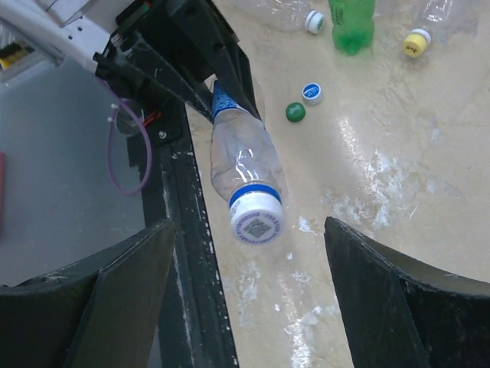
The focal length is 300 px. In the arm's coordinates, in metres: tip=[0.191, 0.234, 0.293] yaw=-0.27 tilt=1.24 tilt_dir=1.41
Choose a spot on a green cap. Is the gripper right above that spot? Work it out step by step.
Green cap: at (295, 110)
Going straight down, the gripper lands at: (254, 229)
Error right in the picture ≈ -0.014 m (measured parallel to the ground, though from here the point appears right of the landing spot)
Error up in the picture ≈ 0.235 m
Picture right, in the arm's axes = (cos(yaw), sin(yaw)) = (cos(-0.27), sin(-0.27)) = (0.964, -0.267)
Picture up, in the arm's axes = (-sin(yaw), cos(yaw)) = (0.267, 0.964)
Move = error right · picture right + error up · picture up = -0.014 · (0.964, -0.267) + 0.235 · (0.267, 0.964) = (0.049, 0.230) m
Target = tip + move = (0.191, 0.234) + (0.049, 0.230) = (0.240, 0.464) m
Length of the move = √(0.049² + 0.230²) = 0.235 m
Lined up (within 0.02 m)? 0.235 ≥ 0.02, so no
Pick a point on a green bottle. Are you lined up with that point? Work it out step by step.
Green bottle: at (353, 32)
Going straight down, the gripper lands at: (254, 229)
Error right in the picture ≈ 0.082 m
Error up in the picture ≈ 0.325 m
Picture right, in the arm's axes = (cos(yaw), sin(yaw)) = (cos(-0.27), sin(-0.27)) = (0.964, -0.267)
Picture up, in the arm's axes = (-sin(yaw), cos(yaw)) = (0.267, 0.964)
Move = error right · picture right + error up · picture up = 0.082 · (0.964, -0.267) + 0.325 · (0.267, 0.964) = (0.166, 0.291) m
Target = tip + move = (0.191, 0.234) + (0.166, 0.291) = (0.357, 0.525) m
Length of the move = √(0.166² + 0.291²) = 0.335 m
Lined up (within 0.02 m)? 0.335 ≥ 0.02, so no
